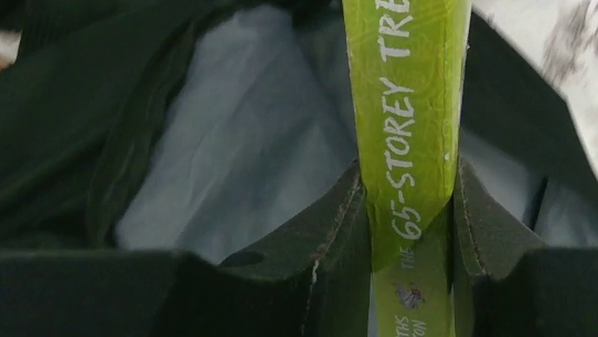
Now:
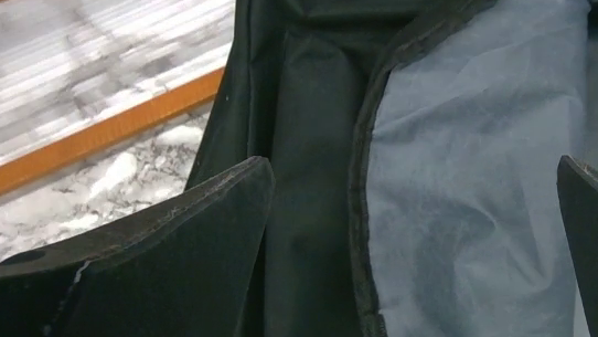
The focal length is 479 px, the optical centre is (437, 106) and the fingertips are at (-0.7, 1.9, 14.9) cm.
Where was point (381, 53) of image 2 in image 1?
[88, 207]
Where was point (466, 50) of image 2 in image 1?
[183, 149]
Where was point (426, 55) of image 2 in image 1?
[142, 184]
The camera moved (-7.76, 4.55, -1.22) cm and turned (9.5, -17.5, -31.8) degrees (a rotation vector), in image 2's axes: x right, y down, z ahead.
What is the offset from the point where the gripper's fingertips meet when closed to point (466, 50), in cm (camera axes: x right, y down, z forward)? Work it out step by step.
In image 1: (183, 149)
Lens distortion: small
Without the rotation = (183, 149) rotated by (-9.5, 17.5, 31.8) degrees = (335, 128)
Disparity in x = 335 - 466 = -131 px
Pixels from centre = 335 - 437 = -102 px
Depth = (focal length * move right - pixels from centre * move ahead) / disparity = (479 * (-7.76) - (-102) * (-1.22)) / (-131) = (-3717.04 - 124.44) / (-131) = -3841.48 / (-131) = 29.3 cm
Right of the camera = (x - centre x) * depth / focal length = (466 - 437) * 29.3 / 479 = 1.8 cm
Down from the camera = (y - centre y) * depth / focal length = (50 - 106) * 29.3 / 479 = -3.4 cm
Offset = (right, down, depth) - fingertips = (1.8, -3.4, 29.3) - (-0.7, 1.9, 14.9) = (2.5, -5.3, 14.4) cm
Between the fingers? no
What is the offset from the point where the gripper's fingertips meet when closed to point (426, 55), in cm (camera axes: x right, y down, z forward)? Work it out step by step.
In image 1: (142, 184)
Lens distortion: small
Without the rotation = (142, 184) rotated by (-9.5, 17.5, 31.8) degrees = (291, 135)
Disparity in x = 291 - 426 = -135 px
Pixels from centre = 291 - 437 = -146 px
Depth = (focal length * move right - pixels from centre * move ahead) / disparity = (479 * (-7.76) - (-146) * (-1.22)) / (-135) = (-3717.04 - 178.12) / (-135) = -3895.16 / (-135) = 28.9 cm
Right of the camera = (x - centre x) * depth / focal length = (426 - 437) * 28.9 / 479 = -0.7 cm
Down from the camera = (y - centre y) * depth / focal length = (55 - 106) * 28.9 / 479 = -3.1 cm
Offset = (right, down, depth) - fingertips = (-0.7, -3.1, 28.9) - (-0.7, 1.9, 14.9) = (0.0, -5.0, 14.0) cm
Between the fingers? no
